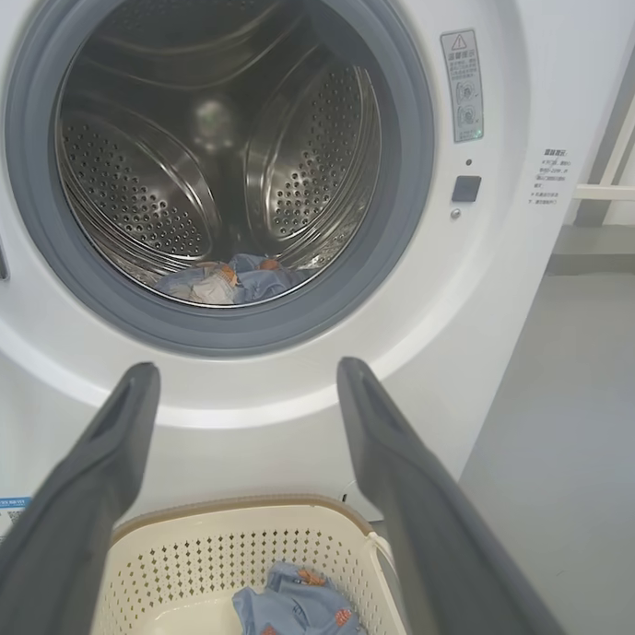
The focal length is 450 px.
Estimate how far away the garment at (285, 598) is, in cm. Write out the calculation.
Real size ≈ 11.7 cm
Opposite edges: (233, 598), (345, 598)
Apparent size = 345 - 233 = 112 px
Distance from the camera = focal length × real size / apparent size = 450 × 11.7 / 112 = 47.0 cm
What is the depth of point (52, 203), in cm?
35.0
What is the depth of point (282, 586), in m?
0.495
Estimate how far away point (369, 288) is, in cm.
42.2
